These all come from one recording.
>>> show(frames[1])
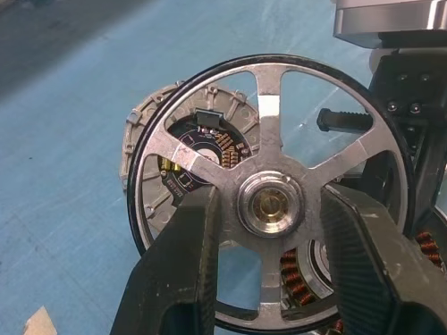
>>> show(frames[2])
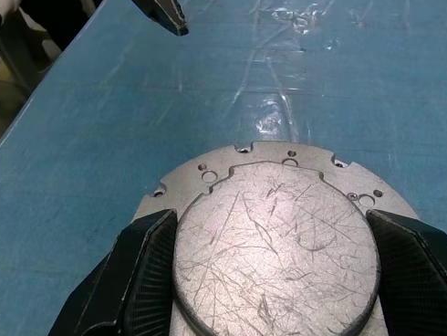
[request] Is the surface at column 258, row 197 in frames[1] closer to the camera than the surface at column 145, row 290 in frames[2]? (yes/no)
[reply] No
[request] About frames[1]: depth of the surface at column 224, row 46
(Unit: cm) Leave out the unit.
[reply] 36.4
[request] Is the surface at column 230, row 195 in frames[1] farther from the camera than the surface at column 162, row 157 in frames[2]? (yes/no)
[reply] No
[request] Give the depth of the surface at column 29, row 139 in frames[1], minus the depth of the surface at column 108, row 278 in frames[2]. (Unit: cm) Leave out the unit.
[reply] 27.0
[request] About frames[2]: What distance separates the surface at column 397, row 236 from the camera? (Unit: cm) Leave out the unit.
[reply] 8.3
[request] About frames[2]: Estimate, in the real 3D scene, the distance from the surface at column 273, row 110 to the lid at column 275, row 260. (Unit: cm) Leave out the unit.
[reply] 12.5
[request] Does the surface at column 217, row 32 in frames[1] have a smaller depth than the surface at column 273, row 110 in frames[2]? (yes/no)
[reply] No
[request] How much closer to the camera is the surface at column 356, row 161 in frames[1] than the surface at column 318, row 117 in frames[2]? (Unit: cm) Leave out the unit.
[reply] 9.5
